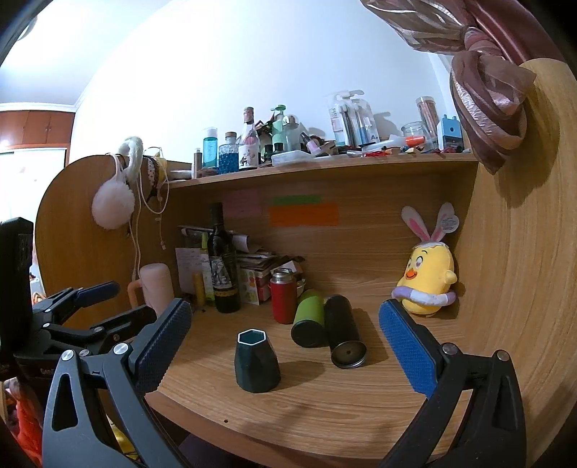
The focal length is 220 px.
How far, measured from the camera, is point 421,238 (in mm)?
514

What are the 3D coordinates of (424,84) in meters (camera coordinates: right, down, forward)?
(0.425, -0.466, 0.448)

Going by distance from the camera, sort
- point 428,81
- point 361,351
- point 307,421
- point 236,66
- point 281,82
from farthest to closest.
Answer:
point 236,66
point 281,82
point 428,81
point 361,351
point 307,421

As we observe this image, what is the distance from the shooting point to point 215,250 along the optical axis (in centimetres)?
54.2

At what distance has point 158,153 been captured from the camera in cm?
53.9

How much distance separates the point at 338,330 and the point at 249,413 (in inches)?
8.06

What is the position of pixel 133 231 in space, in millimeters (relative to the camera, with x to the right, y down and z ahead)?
(-383, -18, 471)

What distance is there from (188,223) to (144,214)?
0.184 metres

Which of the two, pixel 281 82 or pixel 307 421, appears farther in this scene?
pixel 281 82

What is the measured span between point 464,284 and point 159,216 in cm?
79.6

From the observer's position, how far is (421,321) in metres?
0.420

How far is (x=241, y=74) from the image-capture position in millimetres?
651

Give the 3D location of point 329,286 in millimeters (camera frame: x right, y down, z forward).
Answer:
(137, 142, 651)

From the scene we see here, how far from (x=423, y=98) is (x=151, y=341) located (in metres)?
0.661

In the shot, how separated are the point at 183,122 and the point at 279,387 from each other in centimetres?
96.4

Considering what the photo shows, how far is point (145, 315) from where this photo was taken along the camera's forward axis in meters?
0.129

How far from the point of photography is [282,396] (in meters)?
0.273

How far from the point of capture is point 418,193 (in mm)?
514

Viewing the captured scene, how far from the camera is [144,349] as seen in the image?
6.6 centimetres

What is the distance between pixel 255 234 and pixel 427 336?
0.660m

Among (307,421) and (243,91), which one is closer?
(307,421)

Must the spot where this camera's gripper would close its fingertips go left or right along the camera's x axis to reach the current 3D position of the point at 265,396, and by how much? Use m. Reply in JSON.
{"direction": "left", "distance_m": 0.029}

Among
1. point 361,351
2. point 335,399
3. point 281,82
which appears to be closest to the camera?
point 335,399

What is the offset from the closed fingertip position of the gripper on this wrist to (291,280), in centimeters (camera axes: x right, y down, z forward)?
(1.5, 5.7, 36.2)

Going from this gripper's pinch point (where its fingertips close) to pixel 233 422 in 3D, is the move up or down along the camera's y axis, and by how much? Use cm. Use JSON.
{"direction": "down", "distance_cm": 21.3}

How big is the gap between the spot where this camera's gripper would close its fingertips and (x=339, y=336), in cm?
26.2

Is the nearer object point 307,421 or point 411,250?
point 307,421
